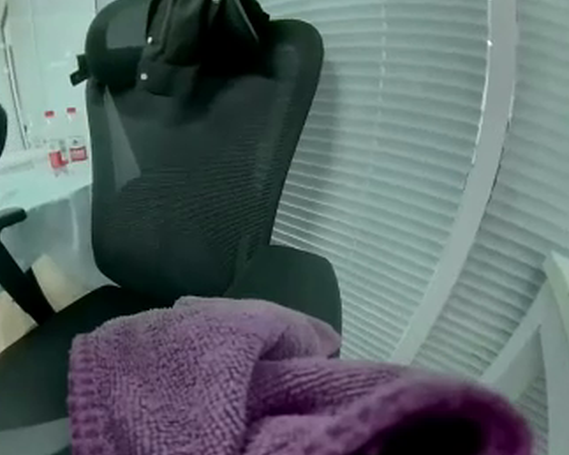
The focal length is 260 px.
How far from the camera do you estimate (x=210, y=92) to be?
45.3 centimetres

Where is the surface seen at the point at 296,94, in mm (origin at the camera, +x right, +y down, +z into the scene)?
(28, -216, 434)

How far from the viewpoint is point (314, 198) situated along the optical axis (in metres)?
0.560

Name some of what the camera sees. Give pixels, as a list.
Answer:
- cloth [252,427]

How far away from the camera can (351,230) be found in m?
0.536

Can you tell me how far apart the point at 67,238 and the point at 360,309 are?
2.464 feet

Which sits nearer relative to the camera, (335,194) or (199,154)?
(199,154)

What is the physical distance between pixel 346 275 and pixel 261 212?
23.4 cm

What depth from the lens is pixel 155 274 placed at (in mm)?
535

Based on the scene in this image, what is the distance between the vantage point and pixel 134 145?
0.493 meters

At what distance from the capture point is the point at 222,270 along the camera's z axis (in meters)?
0.497

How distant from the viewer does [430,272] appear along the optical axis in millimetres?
467

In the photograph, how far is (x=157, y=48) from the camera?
0.383m

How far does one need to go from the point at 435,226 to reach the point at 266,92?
13.78 inches

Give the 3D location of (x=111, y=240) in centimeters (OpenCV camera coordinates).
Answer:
(-38.9, 2.1, 52.1)

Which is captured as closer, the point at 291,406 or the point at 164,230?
the point at 291,406

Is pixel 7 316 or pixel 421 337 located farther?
pixel 7 316

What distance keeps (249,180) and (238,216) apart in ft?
0.210
